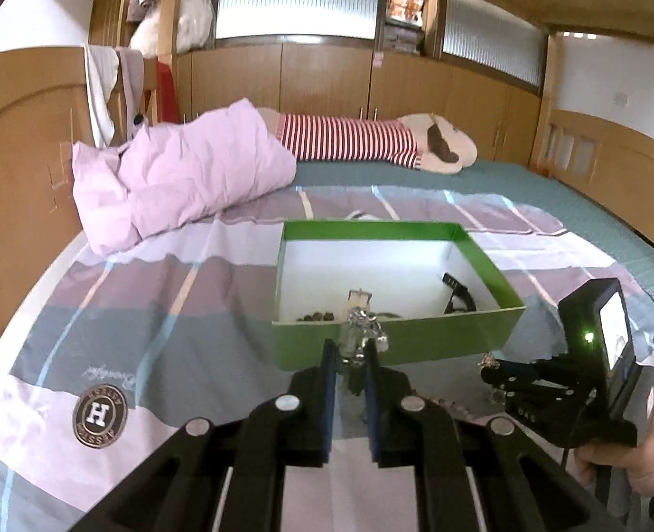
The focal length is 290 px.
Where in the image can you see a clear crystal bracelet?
[359, 329]

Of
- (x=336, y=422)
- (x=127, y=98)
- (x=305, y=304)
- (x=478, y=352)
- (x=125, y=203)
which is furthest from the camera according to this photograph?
(x=127, y=98)

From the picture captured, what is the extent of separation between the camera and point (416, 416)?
0.065m

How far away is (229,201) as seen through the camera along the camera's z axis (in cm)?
59.1

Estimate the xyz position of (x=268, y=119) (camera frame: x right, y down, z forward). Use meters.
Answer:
(-0.211, -0.509, 0.919)

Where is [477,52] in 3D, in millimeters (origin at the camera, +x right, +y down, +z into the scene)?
(727, -1087, 1023)

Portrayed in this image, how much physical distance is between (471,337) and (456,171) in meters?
0.843

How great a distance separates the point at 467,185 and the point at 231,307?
0.835 m

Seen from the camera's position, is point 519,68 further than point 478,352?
Yes

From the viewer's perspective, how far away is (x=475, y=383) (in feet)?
0.878

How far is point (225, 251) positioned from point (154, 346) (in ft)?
0.721

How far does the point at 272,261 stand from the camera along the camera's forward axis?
451mm

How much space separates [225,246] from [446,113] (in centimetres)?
121.7

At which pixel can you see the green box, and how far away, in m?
(395, 345), 0.275 m

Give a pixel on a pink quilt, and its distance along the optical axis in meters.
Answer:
(181, 171), 0.527 meters

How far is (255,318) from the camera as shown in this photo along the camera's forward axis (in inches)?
13.67

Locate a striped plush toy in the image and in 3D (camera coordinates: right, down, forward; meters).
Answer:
(347, 137), at (0.068, -0.456, 0.969)

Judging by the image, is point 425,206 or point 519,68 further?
point 519,68

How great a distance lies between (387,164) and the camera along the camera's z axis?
991 mm

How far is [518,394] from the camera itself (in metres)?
0.179

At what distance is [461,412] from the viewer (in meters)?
0.239
